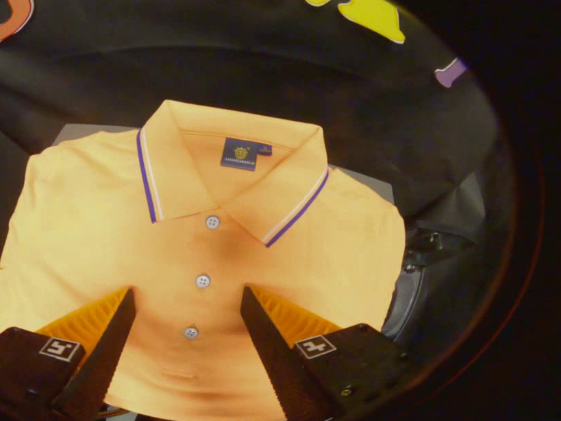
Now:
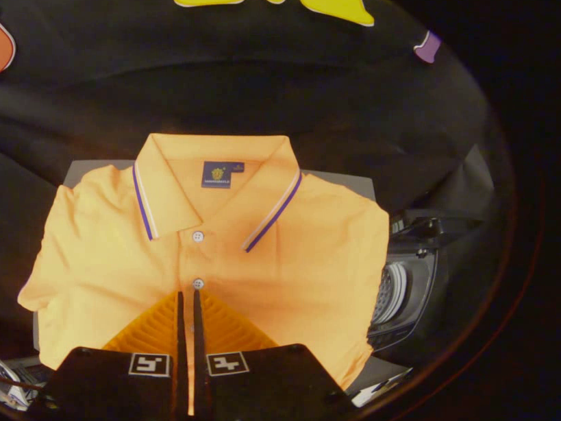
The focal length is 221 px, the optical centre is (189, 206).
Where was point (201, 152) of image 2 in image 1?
[224, 127]
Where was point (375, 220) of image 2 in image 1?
[395, 225]
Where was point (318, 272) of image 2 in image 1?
[340, 275]
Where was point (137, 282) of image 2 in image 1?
[128, 274]
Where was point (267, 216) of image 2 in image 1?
[295, 207]
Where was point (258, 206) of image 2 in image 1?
[286, 194]
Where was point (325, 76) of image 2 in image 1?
[340, 83]
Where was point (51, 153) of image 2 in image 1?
[41, 126]
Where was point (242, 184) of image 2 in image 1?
[268, 168]
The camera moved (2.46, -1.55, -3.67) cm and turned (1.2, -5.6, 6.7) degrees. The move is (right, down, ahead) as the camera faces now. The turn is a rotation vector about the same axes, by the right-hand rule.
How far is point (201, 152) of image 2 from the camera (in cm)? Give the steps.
In image 1: (224, 127)
Lens distortion: too large to triangulate
Depth by eye ≈ 20.8 cm
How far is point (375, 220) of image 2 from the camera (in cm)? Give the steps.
In image 1: (395, 225)
Lens distortion: too large to triangulate
Depth by eye ≈ 15.6 cm
